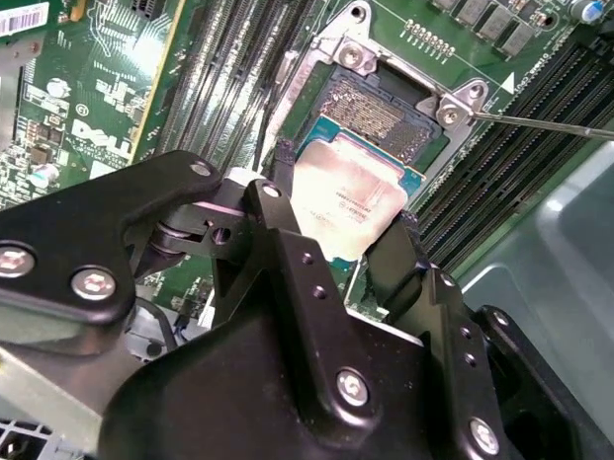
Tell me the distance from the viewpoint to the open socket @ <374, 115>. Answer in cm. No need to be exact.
16 cm.
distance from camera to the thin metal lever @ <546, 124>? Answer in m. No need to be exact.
0.12 m.
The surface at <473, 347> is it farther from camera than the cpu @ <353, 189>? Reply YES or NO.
NO.
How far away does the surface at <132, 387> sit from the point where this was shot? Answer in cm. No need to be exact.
6 cm.
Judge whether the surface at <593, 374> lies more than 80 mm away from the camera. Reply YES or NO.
YES.
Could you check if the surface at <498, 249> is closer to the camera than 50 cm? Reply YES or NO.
YES.
